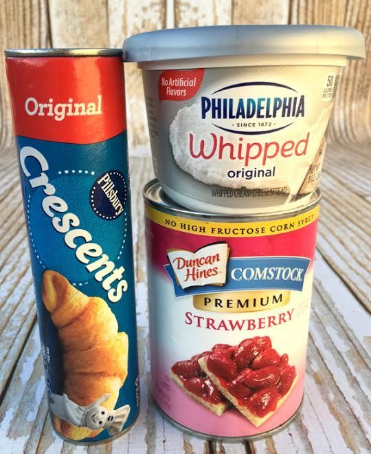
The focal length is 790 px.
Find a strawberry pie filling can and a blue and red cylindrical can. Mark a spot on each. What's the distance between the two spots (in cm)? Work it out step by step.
Strawberry pie filling can: pixel (228, 314), depth ≈ 40.5 cm
Blue and red cylindrical can: pixel (80, 233), depth ≈ 38.6 cm
Difference across the image ≈ 8.4 cm
Depth difference = 40.5 - 38.6 = 1.9 cm
Distance = √(difference across the image² + depth difference²) = √(8.4² + 1.9²) = 8.6 cm
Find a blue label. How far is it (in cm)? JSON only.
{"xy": [82, 252], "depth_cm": 38.9}
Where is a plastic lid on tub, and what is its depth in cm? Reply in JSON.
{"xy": [243, 42], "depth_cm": 35.0}
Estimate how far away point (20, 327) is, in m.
0.523
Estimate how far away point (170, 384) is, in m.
0.430
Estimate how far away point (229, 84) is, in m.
0.361
